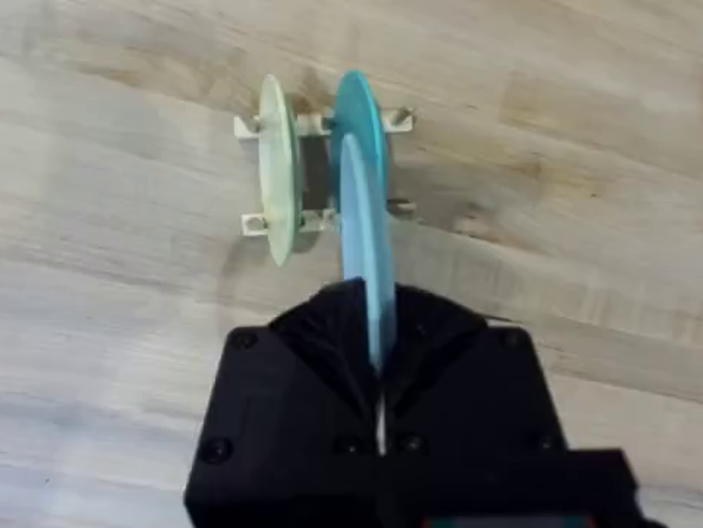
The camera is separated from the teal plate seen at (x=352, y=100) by twelve inches.
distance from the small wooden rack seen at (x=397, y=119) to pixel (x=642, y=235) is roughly nine inches
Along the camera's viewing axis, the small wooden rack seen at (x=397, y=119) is fifteen inches out.
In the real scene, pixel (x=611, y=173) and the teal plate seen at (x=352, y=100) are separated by nine inches, point to point.
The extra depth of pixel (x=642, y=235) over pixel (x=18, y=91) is two inches.
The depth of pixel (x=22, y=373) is fifteen inches.
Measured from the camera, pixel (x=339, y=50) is fifteen inches away.
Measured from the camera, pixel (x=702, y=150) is seventeen inches away.
